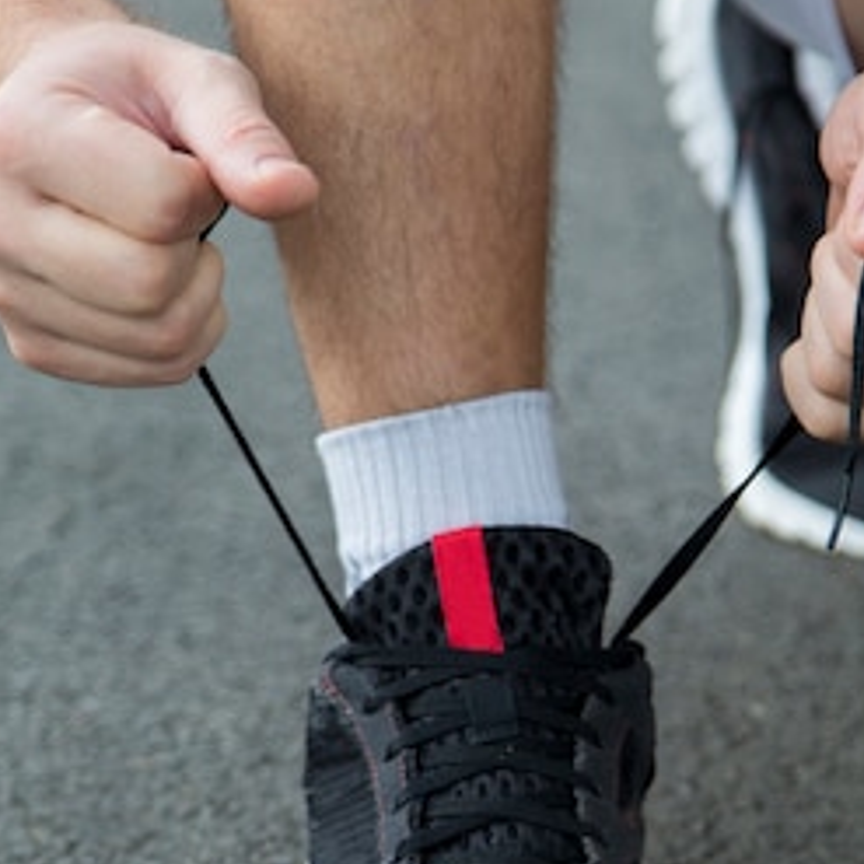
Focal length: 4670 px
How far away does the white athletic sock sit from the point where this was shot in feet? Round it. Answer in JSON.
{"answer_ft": 4}
